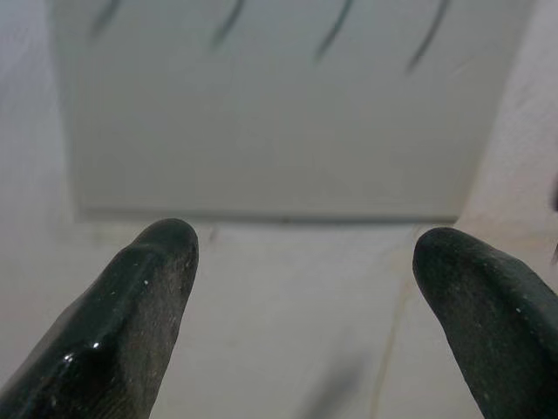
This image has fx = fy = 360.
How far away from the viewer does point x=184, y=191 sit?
It's roughly 243mm from the lens.

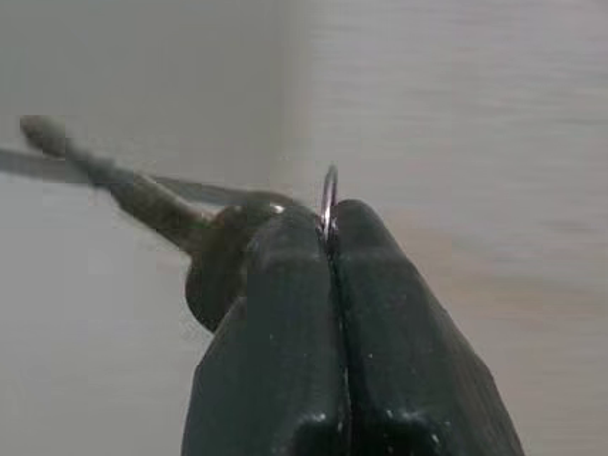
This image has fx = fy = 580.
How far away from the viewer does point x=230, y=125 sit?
It's roughly 229mm from the lens.

